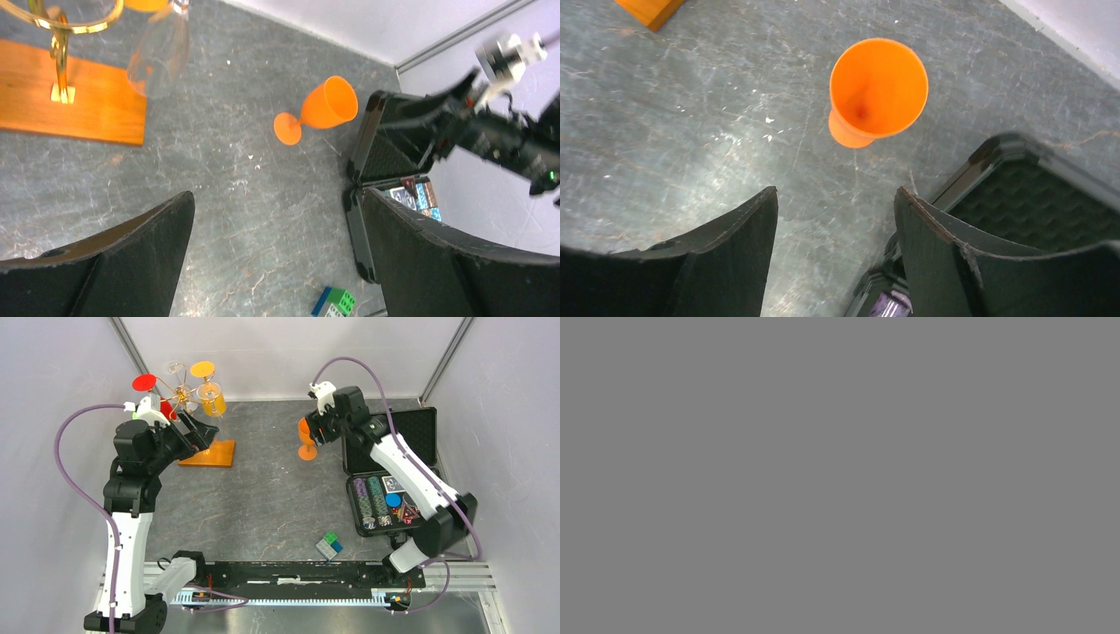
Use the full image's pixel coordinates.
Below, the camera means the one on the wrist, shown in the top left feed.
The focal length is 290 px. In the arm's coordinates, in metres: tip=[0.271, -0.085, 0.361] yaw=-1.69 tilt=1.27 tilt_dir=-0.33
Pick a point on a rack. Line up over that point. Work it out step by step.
Rack: at (63, 99)
Where the gripper would land: (154, 235)
Gap right in the image ≈ -0.146 m
Gap up in the image ≈ 0.176 m
Image right, in the arm's axes = (cos(yaw), sin(yaw)) = (cos(-1.69), sin(-1.69)) = (-0.119, -0.993)
Image up, in the arm's axes = (-sin(yaw), cos(yaw)) = (0.993, -0.119)
Move = gap right · image right + gap up · image up = -0.146 · (-0.119, -0.993) + 0.176 · (0.993, -0.119) = (0.192, 0.124) m
New position = tip + move = (0.271, -0.085) + (0.192, 0.124) = (0.463, 0.039) m
Distance to move = √(0.192² + 0.124²) = 0.229 m
Lined up before the move (within 0.02 m)? 0.229 ≥ 0.02, so no
